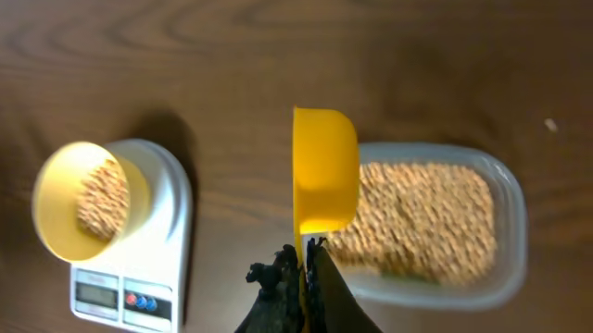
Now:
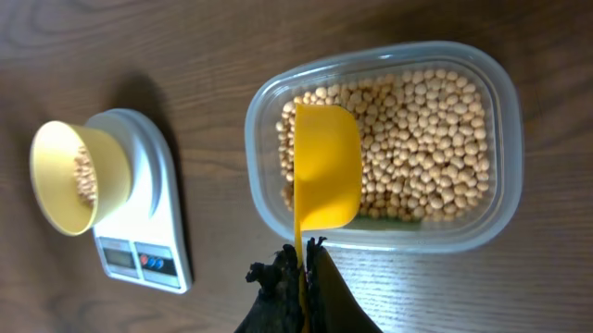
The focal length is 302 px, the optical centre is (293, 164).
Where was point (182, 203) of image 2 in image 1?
[190, 243]
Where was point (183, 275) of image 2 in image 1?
[177, 318]
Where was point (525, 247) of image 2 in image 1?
[503, 308]
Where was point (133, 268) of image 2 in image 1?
[113, 308]
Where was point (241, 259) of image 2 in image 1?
[245, 305]
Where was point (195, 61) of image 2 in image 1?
[235, 114]
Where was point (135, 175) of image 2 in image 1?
[154, 208]
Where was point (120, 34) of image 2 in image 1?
[159, 74]
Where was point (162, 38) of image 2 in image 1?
[204, 87]
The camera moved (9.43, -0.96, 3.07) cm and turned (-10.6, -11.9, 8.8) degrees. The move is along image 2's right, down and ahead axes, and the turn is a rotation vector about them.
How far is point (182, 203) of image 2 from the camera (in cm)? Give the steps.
Same point in image 1: (190, 243)
Lens distortion: small
Corrected for the turn = (190, 243) rotated by (10.6, 11.9, -8.8) degrees = (266, 192)
Disparity in x = 266 − 182 = 84 px
Pixels from centre = 266 − 293 = -27 px
Depth = (focal length × move right − pixels from centre × move ahead) / disparity = (302 × 9.43 − (-27) × 3.07) / 84 = (2847.86 − (-82.89)) / 84 = 2930.75 / 84 = 34.9 cm
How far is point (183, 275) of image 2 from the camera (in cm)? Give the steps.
Same point in image 1: (177, 318)
Lens distortion: small
Corrected for the turn = (177, 318) rotated by (10.6, 11.9, -8.8) degrees = (268, 257)
Disparity in x = 268 − 183 = 85 px
Pixels from centre = 268 − 293 = -25 px
Depth = (focal length × move right − pixels from centre × move ahead) / disparity = (302 × 9.43 − (-25) × 3.07) / 85 = (2847.86 − (-76.75)) / 85 = 2924.61 / 85 = 34.4 cm
